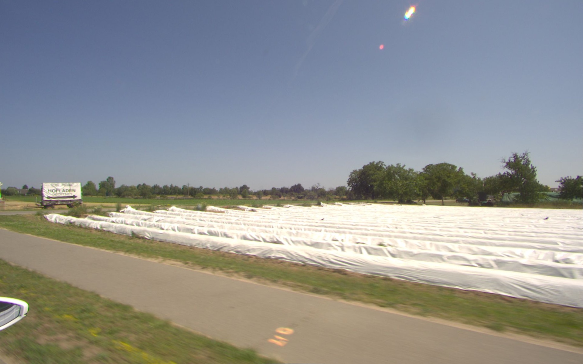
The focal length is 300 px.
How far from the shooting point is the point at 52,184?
33434 mm

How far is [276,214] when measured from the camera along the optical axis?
2764 centimetres

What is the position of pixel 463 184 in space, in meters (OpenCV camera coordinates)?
(33.43, -0.63, 58.13)

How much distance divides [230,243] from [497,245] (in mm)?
10448

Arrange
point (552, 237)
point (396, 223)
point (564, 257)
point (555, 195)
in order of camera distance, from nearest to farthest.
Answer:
point (564, 257), point (552, 237), point (396, 223), point (555, 195)

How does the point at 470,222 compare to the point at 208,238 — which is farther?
the point at 470,222

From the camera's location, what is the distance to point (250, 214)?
88.7 feet

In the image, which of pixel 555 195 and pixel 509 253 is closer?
pixel 509 253

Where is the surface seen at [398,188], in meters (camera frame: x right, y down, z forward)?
(21.85, 0.17, 60.88)

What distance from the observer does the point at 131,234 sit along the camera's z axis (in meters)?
14.8

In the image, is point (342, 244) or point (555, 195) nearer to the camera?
point (342, 244)

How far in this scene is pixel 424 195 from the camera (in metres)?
62.4

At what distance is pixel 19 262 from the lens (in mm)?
7191

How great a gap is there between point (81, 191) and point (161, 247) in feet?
103

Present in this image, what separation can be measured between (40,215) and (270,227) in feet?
56.0

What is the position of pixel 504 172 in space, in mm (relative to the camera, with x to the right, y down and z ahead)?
(39148, -2690, 54798)

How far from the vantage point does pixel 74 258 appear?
801 cm

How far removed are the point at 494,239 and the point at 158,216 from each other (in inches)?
896

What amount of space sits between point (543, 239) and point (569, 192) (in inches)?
1947

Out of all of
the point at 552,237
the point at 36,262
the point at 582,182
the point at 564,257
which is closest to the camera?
the point at 36,262

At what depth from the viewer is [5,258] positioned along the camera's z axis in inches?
289

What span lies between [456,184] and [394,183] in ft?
37.8

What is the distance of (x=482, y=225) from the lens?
20310 millimetres
